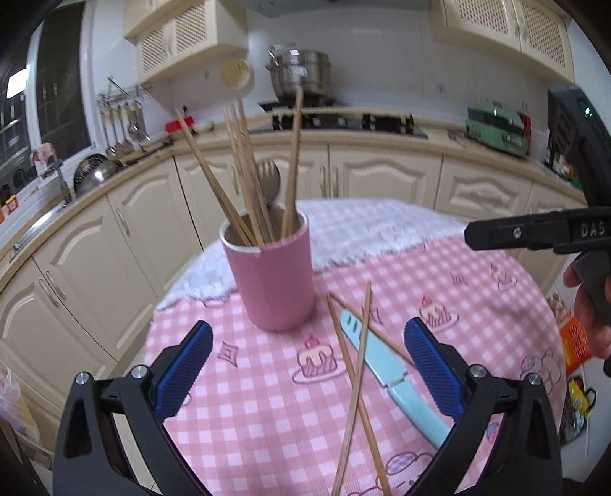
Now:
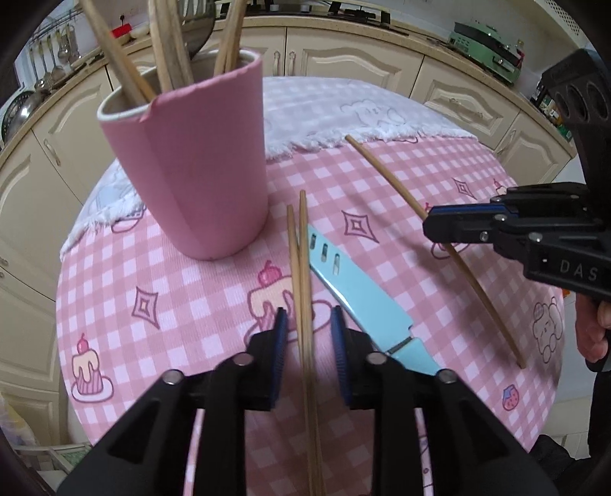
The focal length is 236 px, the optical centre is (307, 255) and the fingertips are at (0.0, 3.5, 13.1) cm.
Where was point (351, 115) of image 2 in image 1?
[374, 234]
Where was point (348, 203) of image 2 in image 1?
[365, 300]
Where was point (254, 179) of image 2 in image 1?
[306, 287]
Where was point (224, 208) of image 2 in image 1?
[289, 302]
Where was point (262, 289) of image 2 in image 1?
[306, 350]
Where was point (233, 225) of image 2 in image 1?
[292, 313]
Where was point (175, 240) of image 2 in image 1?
[254, 318]
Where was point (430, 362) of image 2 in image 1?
[417, 398]
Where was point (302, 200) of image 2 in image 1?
[335, 299]
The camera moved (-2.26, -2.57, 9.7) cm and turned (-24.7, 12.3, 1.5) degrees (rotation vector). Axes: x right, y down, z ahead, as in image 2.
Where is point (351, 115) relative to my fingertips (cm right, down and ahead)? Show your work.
Same point in image 1: (374, 234)
Lens distortion: too large to triangulate
Estimated depth ≈ 23.9 cm
Right of the camera ≈ 5.1 cm
Down from the camera ≈ -16.5 cm
From the fingertips = (right, down, depth) - fingertips = (5.1, -16.5, 23.9) - (0.0, 3.5, 13.1) = (5.1, -20.0, 10.8) cm
Between the fingers? no
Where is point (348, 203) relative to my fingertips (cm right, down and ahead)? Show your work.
Same point in image 1: (365, 300)
Lens distortion: small
With the camera's turn undone = (365, 300) rotated by (24.7, -12.3, -1.5) degrees = (313, 196)
Parallax in x = 313 - 348 = -35 px
Pixels from centre = 313 - 307 = 6 px
Depth = (focal length * move right - pixels from centre * move ahead) / parallax = (236 * (-2.26) - 6 * 9.7) / (-35) = (-533.36 - 58.2) / (-35) = -591.56 / (-35) = 16.9 cm
Right of the camera ≈ 3.0 cm
Down from the camera ≈ -3.9 cm
From the fingertips = (right, down, depth) - fingertips = (3.0, -3.9, 16.9) - (0.0, 3.5, 13.1) = (3.0, -7.4, 3.8) cm
Between the fingers? no
